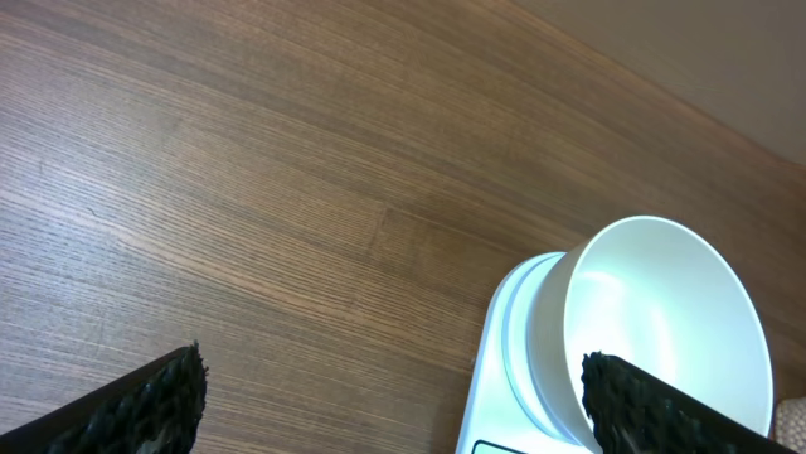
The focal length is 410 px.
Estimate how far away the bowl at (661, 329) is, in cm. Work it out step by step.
True span ≈ 16.4 cm
Edge pixels: (527, 342), (757, 320)
Span in pixels = √((757 - 527)² + (342 - 320)²) = 231 px
Depth = focal length × true span / span in pixels = 410 × 16.4 / 231 = 29.1 cm
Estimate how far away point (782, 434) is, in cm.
39.1
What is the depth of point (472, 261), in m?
0.340
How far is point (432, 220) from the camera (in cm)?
33.8
